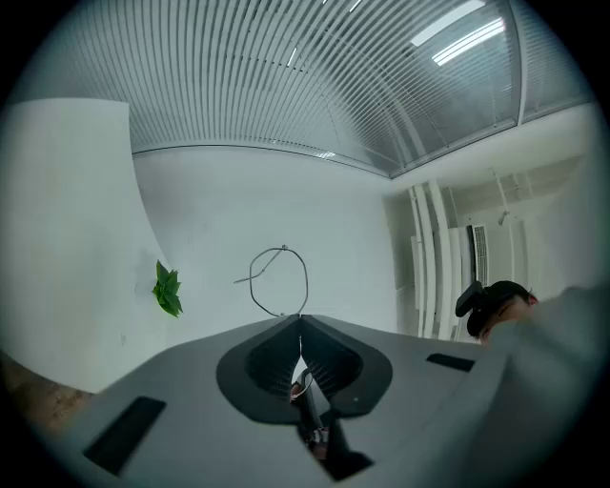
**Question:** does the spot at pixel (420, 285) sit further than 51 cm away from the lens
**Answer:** yes

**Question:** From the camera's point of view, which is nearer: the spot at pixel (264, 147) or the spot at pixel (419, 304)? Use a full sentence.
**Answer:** Between the spot at pixel (264, 147) and the spot at pixel (419, 304), the one that comes first in depth is the spot at pixel (264, 147).

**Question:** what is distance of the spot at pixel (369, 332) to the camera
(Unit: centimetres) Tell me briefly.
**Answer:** The spot at pixel (369, 332) sits 6.9 cm from the camera.

